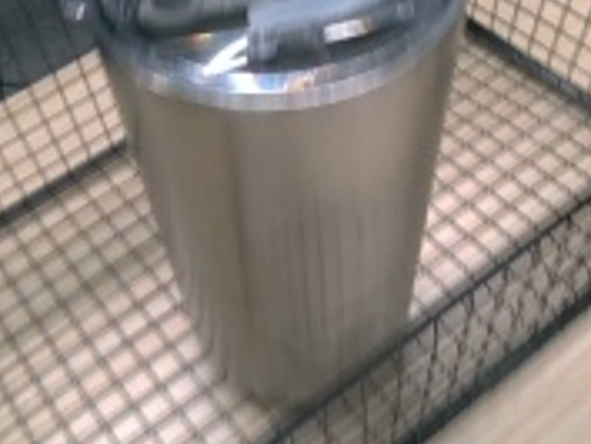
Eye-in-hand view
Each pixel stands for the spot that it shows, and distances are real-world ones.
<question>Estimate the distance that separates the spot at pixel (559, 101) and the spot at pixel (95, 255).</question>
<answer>23.8 cm.</answer>
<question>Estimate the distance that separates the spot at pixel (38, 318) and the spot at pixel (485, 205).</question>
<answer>20.8 cm.</answer>
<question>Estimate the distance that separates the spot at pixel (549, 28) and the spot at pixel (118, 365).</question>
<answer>28.4 cm.</answer>
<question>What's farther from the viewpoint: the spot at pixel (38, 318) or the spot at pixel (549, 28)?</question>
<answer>The spot at pixel (549, 28).</answer>
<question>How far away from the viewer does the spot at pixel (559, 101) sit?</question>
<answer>36.5 cm.</answer>
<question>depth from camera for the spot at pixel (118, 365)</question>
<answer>30.3 cm.</answer>
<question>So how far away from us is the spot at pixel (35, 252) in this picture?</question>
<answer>34.3 cm.</answer>
